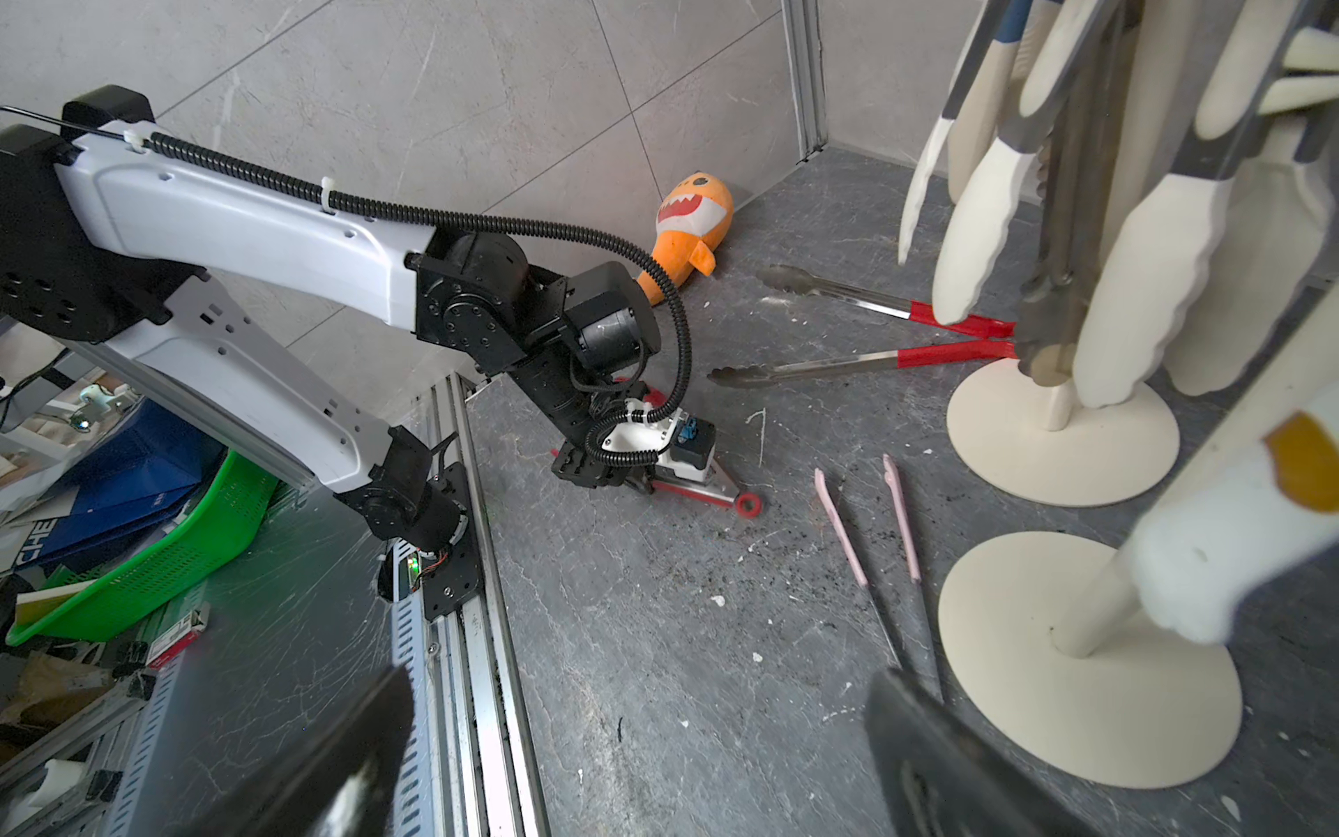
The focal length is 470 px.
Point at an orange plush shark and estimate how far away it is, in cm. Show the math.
Position in the image: (694, 216)
Edge pixels: (657, 217), (720, 240)
Span in the image = √((720 − 657)² + (240 − 217)²) = 67 px
True span ≈ 9.6 cm
Distance from the camera = focal length × true span / span in the image = 470 × 9.6 / 67 = 67.3 cm
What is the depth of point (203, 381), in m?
0.366
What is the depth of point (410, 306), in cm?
30.5
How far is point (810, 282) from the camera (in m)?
0.581
